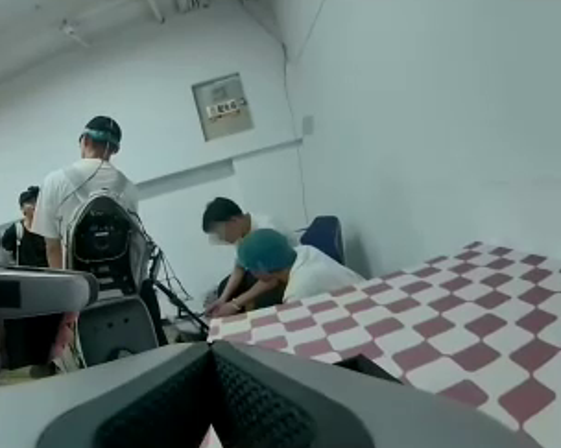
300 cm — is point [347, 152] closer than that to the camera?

yes

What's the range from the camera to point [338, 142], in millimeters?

1993 mm

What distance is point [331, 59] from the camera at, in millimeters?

1633 mm

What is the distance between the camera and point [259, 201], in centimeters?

258.3 cm

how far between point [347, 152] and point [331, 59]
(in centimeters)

61.4 cm

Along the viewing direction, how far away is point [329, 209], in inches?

100.9 in

